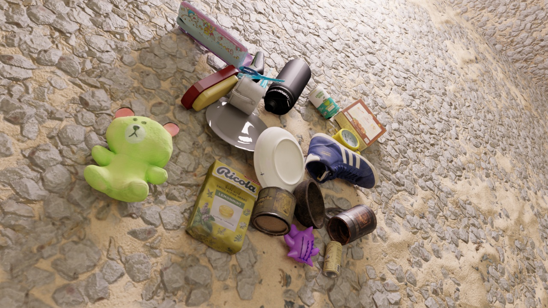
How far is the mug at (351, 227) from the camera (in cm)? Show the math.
Opposite edges: (326, 224), (377, 224)
Physical size parallel to the image plane ≈ 13.1 cm
Size in the image = 377 - 326 = 51 px
Focal length ≈ 390 px
Distance = focal length · physical size / size in the image = 390 · 13.1 / 51 = 100.2 cm
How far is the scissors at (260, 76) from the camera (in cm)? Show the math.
Opposite edges: (240, 71), (284, 80)
Physical size parallel to the image plane ≈ 11.6 cm
Size in the image = √((284 - 240)² + (80 - 71)²) = 45 px
Distance = focal length · physical size / size in the image = 390 · 11.6 / 45 = 100.5 cm
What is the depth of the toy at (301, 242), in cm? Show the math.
Opposite edges: (311, 226), (311, 266)
Physical size parallel to the image plane ≈ 9.2 cm
Size in the image = 266 - 226 = 40 px
Distance = focal length · physical size / size in the image = 390 · 9.2 / 40 = 89.7 cm
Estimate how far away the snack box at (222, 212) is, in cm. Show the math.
Opposite edges: (237, 171), (209, 247)
Physical size parallel to the image plane ≈ 17.2 cm
Size in the image = √((237 - 209)² + (247 - 171)²) = 81 px
Distance = focal length · physical size / size in the image = 390 · 17.2 / 81 = 82.8 cm
